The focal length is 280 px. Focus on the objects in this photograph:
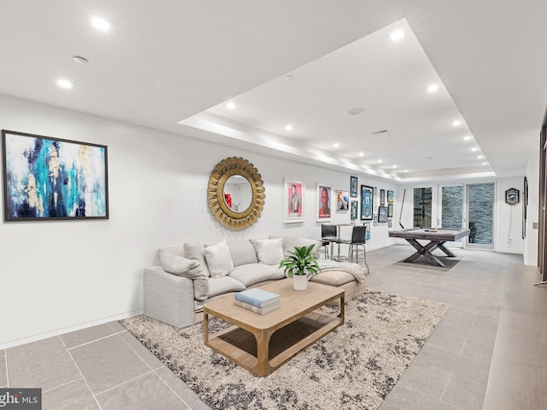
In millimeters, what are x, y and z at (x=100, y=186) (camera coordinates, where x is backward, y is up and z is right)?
(-3300, 210, -1996)

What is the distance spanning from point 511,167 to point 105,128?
8.50 metres

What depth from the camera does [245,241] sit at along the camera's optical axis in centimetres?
469

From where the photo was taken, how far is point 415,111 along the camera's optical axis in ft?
12.2

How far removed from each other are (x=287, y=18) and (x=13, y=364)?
11.2 ft

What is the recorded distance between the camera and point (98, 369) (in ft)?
7.76

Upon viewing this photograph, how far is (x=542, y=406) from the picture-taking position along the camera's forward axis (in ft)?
2.94

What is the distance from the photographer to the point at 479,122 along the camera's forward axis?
3.31 metres

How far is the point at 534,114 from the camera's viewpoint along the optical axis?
3.02 metres

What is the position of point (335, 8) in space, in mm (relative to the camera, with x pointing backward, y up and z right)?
(-1473, 1046, 334)

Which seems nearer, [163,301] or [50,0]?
[50,0]

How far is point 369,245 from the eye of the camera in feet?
29.4

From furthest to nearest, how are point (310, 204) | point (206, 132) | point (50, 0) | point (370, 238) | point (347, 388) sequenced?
point (370, 238), point (310, 204), point (206, 132), point (347, 388), point (50, 0)

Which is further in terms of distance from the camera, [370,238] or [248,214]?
[370,238]

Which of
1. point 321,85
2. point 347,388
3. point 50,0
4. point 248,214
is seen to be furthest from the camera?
point 248,214

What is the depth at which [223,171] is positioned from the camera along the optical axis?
4.53 m

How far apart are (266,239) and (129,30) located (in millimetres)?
3825

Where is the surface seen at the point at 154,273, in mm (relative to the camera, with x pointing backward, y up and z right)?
(-3374, -813, -1414)

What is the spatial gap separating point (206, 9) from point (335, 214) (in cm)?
614

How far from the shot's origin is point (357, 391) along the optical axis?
2.00 metres

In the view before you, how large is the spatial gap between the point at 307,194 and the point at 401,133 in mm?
2309

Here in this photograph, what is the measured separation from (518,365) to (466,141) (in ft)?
17.3

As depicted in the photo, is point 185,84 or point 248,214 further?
point 248,214
